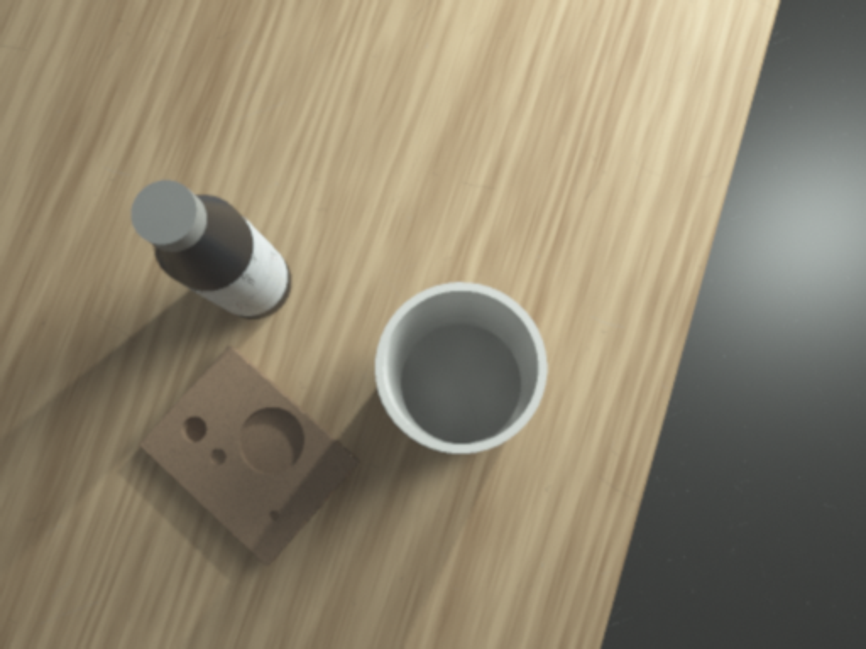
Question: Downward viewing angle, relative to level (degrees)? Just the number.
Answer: 81

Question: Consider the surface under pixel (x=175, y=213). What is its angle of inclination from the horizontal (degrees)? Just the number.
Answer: 0

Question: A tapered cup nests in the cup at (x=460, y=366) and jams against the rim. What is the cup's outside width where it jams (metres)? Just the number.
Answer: 0.08

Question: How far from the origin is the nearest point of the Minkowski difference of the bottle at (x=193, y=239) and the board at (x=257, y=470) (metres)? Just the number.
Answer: 0.02

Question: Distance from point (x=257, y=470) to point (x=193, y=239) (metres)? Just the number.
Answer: 0.17

